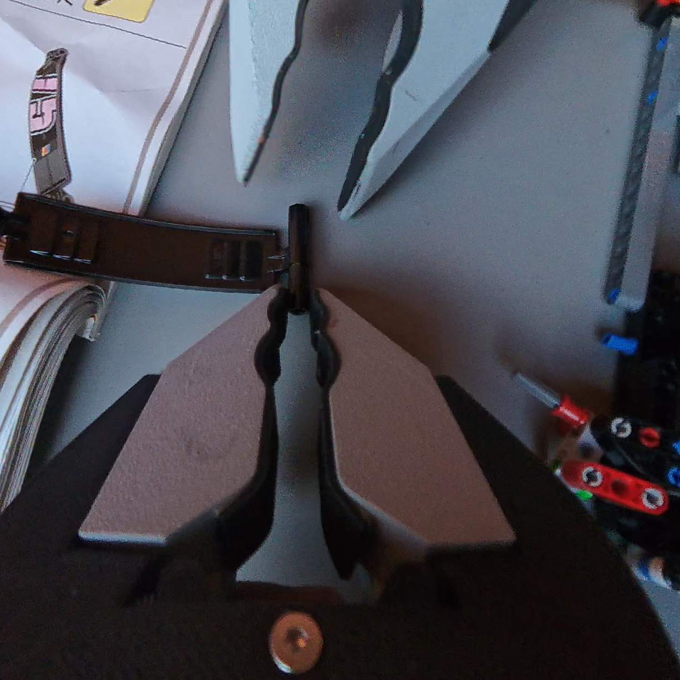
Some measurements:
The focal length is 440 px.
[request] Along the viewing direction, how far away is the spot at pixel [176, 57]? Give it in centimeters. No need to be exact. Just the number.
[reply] 17
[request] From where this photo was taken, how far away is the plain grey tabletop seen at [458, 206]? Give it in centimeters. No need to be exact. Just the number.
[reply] 17
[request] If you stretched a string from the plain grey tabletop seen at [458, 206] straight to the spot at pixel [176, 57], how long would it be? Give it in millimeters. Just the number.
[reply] 124
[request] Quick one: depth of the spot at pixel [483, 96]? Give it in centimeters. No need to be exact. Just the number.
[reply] 18
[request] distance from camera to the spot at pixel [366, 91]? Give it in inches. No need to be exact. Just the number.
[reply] 7
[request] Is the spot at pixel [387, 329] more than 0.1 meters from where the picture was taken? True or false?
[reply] True.
